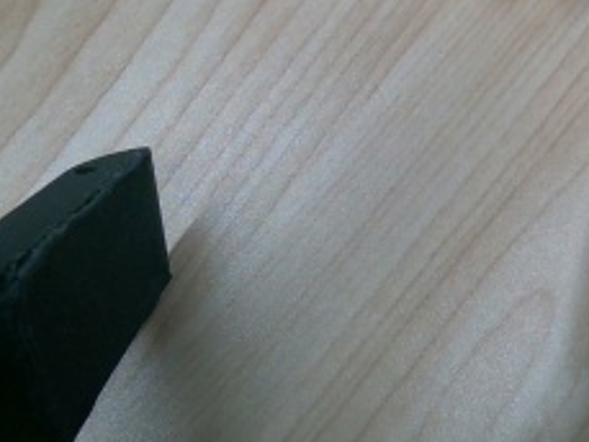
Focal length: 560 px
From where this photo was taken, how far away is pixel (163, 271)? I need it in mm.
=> 92
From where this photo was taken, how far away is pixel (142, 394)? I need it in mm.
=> 95
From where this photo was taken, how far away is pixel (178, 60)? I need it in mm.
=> 118
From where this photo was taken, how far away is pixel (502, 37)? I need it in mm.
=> 111
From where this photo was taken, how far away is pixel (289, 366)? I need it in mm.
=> 93
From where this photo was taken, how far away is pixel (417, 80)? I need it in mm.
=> 110
